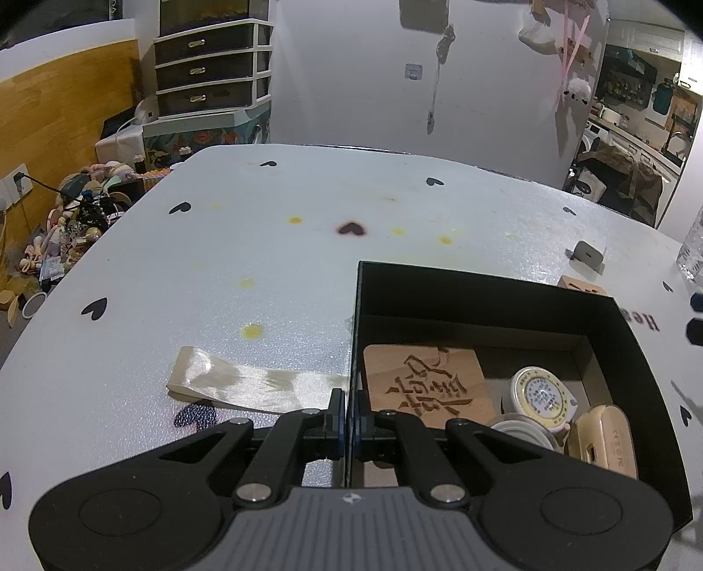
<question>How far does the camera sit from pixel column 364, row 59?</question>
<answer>31.7 inches</answer>
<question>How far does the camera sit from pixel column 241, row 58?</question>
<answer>25.7 inches</answer>
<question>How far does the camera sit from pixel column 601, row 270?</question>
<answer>13.3 inches</answer>
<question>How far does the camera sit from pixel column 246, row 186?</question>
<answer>15.6 inches</answer>
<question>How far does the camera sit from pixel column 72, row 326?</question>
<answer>8.4 inches</answer>
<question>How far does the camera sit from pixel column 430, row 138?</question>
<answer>38.7 inches</answer>
